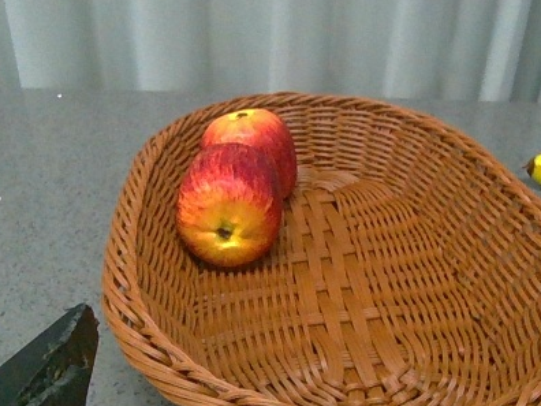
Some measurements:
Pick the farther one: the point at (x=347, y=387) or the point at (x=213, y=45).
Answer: The point at (x=213, y=45)
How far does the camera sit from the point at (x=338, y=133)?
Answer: ~458 mm
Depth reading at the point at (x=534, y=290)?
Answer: ~282 mm
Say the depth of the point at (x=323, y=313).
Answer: ~308 mm
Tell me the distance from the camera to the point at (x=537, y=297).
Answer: ~276 mm
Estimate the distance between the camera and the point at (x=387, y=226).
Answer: ~388 mm
